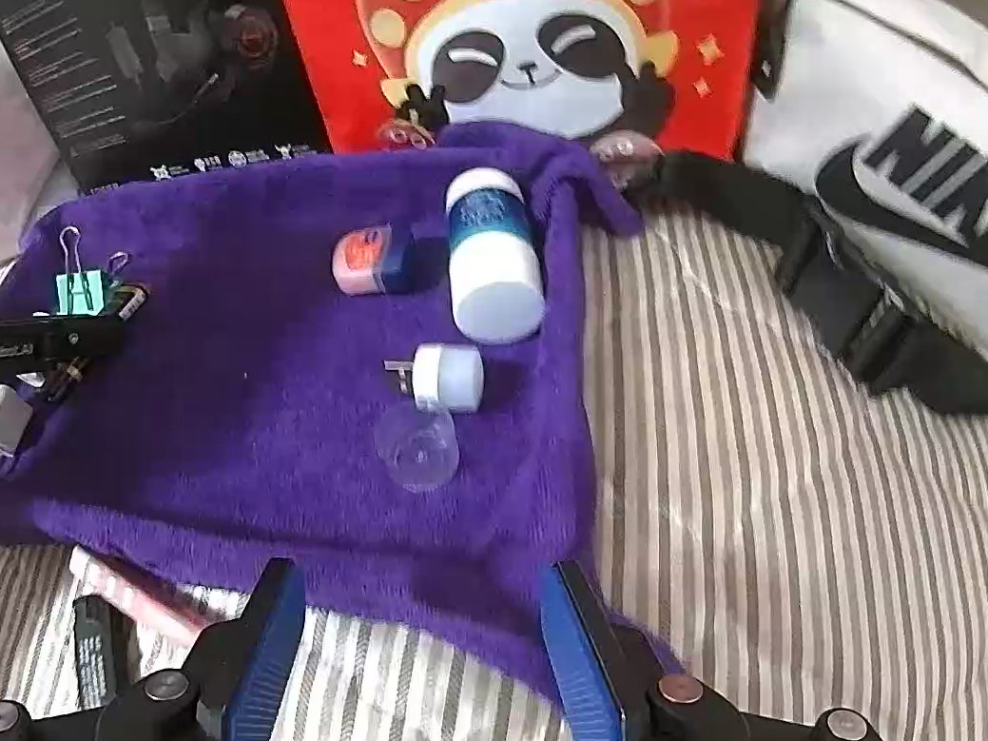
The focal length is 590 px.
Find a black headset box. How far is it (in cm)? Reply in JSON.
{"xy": [146, 46], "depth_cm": 26.3}
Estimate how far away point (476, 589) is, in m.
0.155
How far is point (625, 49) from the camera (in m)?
0.222
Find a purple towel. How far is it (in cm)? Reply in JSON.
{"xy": [261, 445], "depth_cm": 22.6}
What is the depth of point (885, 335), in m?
0.175
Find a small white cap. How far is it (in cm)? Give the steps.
Location: (448, 377)
Edge pixels: (411, 379), (483, 379)
Size in pixels = 483 - 411 = 72 px
Real size: about 2.5 cm
Distance from the camera = focal length * real size / size in pixels = 590 * 2.5 / 72 = 20.5 cm
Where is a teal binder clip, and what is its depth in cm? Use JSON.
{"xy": [77, 293], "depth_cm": 29.1}
